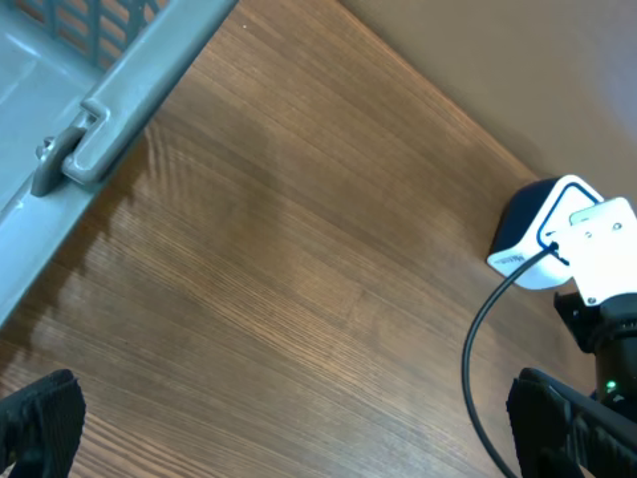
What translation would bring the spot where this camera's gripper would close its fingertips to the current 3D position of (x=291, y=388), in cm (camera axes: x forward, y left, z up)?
(32.4, 2.2, -11.2)

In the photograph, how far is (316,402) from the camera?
428 mm

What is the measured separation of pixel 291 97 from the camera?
46.5 centimetres

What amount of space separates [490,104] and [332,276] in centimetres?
30.3

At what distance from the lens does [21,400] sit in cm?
7.5

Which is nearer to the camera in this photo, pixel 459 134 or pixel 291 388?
pixel 291 388

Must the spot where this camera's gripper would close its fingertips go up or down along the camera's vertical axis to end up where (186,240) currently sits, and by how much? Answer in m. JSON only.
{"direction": "up", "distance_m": 0.032}

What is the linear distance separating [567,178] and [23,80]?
21.82 inches

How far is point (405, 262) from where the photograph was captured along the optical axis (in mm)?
496

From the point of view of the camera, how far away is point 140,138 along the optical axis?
0.393 metres

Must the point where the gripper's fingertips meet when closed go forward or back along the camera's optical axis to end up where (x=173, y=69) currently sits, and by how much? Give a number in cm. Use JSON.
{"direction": "forward", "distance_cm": 3.6}

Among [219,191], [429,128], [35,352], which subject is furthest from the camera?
[429,128]

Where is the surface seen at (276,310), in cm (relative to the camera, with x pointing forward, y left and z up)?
(42.4, 4.2, -7.0)

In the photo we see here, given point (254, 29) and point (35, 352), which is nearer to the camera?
point (35, 352)

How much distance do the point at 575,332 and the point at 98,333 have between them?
1.355 feet

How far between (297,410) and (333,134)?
29.3 centimetres

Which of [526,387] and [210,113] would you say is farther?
[210,113]

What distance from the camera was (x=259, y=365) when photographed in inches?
16.10

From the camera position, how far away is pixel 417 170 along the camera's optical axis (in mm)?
522

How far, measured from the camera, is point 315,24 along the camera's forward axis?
492mm

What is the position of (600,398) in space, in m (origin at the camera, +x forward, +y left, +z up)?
(0.307, -0.197, -0.112)

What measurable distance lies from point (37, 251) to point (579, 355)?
0.660 m

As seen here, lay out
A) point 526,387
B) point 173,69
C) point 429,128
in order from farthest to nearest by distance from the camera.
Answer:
1. point 429,128
2. point 173,69
3. point 526,387

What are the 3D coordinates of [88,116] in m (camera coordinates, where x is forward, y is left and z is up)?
(0.119, 0.065, 0.035)

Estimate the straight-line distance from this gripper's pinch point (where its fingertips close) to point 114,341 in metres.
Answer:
0.318

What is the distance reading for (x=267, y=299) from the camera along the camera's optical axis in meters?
0.422

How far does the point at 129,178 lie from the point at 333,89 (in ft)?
0.804
